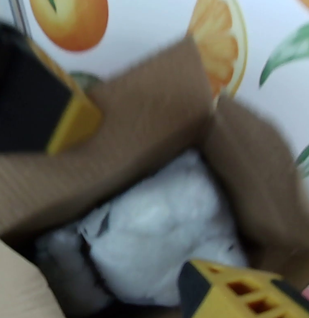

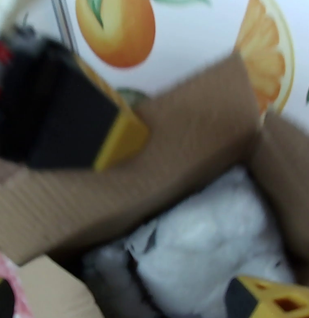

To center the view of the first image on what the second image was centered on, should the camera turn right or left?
left

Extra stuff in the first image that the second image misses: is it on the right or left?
right

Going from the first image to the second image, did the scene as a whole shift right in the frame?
yes

